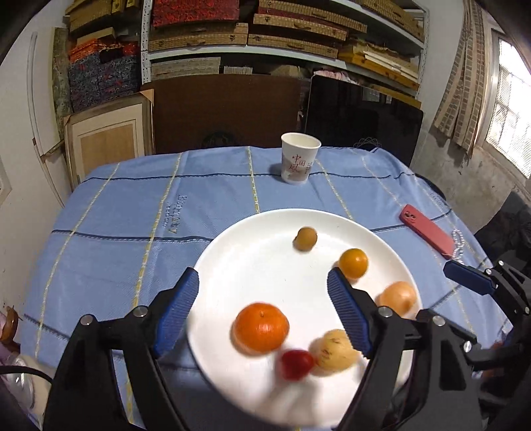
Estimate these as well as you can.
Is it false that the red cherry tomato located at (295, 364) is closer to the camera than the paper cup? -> no
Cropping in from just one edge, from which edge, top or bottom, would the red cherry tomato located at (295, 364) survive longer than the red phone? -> top
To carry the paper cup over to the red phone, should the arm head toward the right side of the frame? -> yes
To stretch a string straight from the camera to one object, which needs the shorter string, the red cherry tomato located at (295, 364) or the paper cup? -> the red cherry tomato
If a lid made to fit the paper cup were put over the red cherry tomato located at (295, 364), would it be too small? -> no
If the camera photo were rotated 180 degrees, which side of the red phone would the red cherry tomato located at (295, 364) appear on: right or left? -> right
